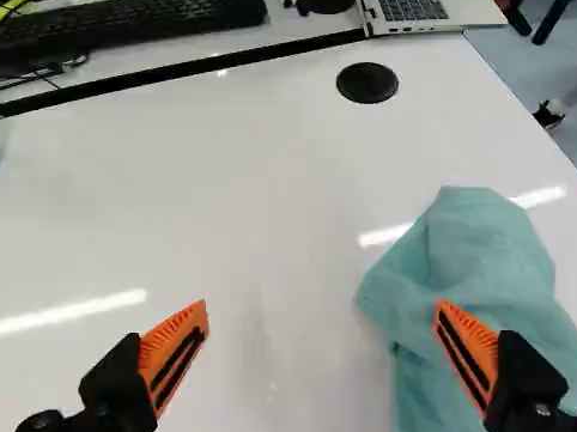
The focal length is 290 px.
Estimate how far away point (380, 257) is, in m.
0.30
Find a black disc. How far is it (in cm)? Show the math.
Location: (368, 81)
Edge pixels: (335, 83), (399, 83)
Size in pixels = 399 - 335 = 64 px
Real size ~ 9.1 cm
Depth = focal length * real size / size in pixels = 290 * 9.1 / 64 = 41.2 cm
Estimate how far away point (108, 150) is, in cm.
36.9
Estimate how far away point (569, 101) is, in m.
1.24
